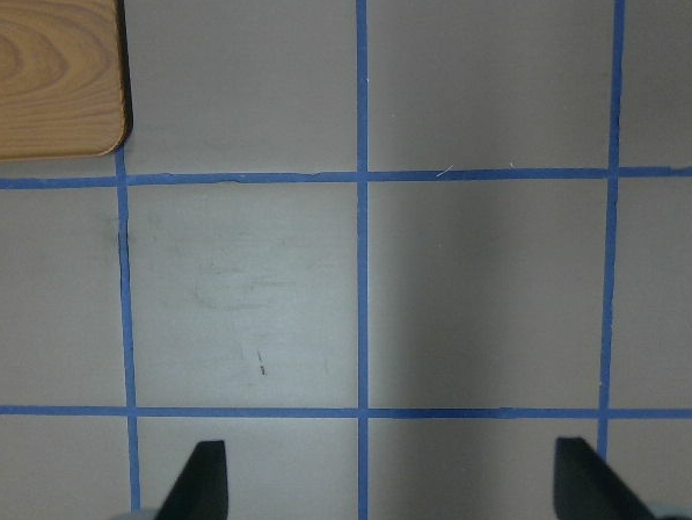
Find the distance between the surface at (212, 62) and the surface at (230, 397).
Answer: Roughly 33.5 centimetres in a straight line.
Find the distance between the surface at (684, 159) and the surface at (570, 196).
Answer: Roughly 11.1 centimetres in a straight line.
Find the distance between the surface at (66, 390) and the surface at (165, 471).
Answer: Roughly 13.3 centimetres in a straight line.
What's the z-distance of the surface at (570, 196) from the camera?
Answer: The camera is 51.6 centimetres from the surface at (570, 196).
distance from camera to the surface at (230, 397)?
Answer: It's roughly 55.3 centimetres from the lens.
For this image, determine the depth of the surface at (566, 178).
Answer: Close to 51.5 centimetres.
